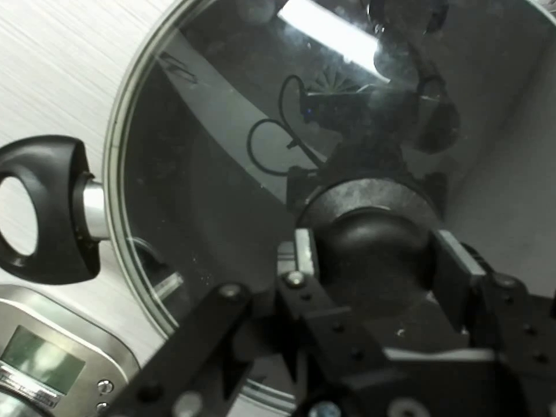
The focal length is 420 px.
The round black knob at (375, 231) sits 15.4 cm from the camera.
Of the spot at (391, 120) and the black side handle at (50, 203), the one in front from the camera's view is the spot at (391, 120).
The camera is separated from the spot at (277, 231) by 21.3 cm.
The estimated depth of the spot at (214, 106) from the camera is 19.6 cm.
